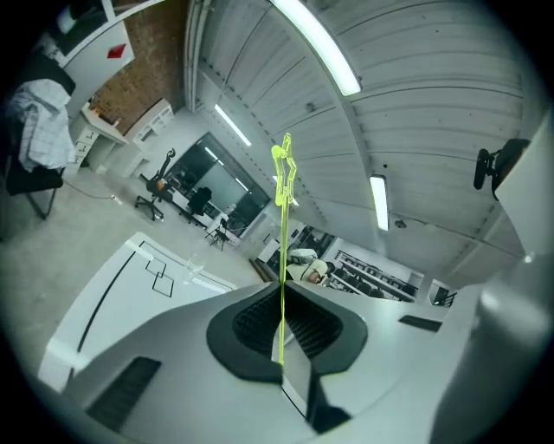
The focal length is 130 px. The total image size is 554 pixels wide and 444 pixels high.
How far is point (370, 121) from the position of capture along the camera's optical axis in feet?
3.93

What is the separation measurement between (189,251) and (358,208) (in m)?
3.69

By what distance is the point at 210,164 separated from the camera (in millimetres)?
4111

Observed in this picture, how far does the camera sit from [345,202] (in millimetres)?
2930

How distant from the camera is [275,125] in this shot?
2339 millimetres

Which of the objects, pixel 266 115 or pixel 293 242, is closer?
pixel 266 115

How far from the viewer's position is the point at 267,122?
240.0 cm

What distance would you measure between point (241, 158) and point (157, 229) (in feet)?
12.26

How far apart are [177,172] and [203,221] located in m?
1.90

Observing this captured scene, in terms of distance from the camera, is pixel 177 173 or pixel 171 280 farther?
pixel 177 173

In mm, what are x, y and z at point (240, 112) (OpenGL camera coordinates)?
(-828, 2265, -2260)

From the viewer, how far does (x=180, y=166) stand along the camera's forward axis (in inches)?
140.22

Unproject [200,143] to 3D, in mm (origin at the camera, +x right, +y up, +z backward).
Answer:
(-2695, 2594, -3719)

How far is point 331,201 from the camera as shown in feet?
11.05

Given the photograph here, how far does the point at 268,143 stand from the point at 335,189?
1.88 m

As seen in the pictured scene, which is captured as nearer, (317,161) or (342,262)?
(317,161)

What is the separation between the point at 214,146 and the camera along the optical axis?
400.0 centimetres
